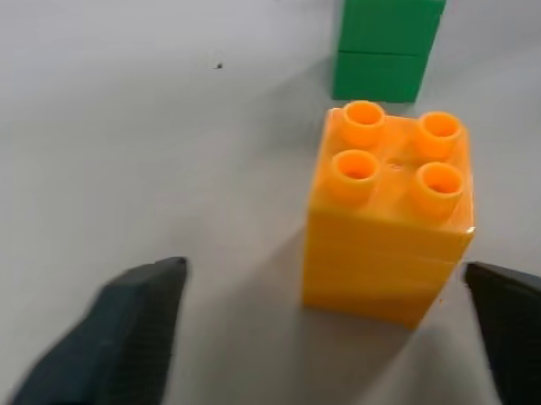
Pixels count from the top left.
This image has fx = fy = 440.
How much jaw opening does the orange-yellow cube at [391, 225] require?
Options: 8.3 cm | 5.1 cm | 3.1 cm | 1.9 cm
3.1 cm
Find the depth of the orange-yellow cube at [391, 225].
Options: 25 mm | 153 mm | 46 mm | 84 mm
84 mm
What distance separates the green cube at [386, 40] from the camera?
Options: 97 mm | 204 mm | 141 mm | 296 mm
141 mm
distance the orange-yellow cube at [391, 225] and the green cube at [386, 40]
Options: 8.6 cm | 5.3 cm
8.6 cm
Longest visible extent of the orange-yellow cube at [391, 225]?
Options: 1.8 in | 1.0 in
1.8 in
